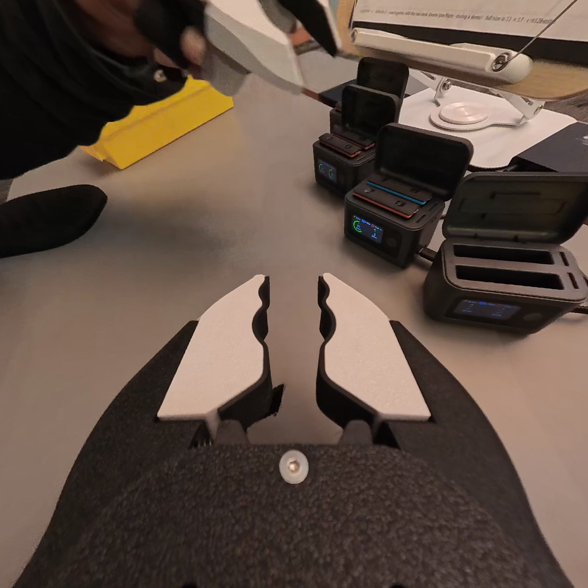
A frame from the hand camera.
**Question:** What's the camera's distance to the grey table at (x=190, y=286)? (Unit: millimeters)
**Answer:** It's about 257 mm away.

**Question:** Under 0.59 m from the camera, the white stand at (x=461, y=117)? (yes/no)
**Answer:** Yes

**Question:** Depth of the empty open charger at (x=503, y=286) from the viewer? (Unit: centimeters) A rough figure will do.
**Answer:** Roughly 15 cm from the viewpoint.

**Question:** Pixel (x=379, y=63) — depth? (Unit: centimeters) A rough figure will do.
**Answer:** Roughly 29 cm from the viewpoint.

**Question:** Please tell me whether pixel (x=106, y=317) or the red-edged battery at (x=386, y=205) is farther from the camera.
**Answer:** My answer is pixel (x=106, y=317).

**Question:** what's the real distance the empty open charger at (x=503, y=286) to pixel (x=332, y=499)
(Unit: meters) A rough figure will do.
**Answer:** About 0.17 m, straight-line.

